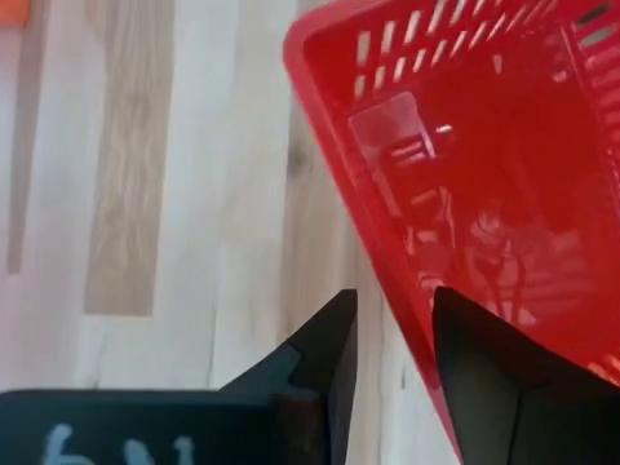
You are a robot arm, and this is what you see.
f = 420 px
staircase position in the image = no staircase in this image
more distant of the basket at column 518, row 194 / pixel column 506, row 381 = the basket at column 518, row 194
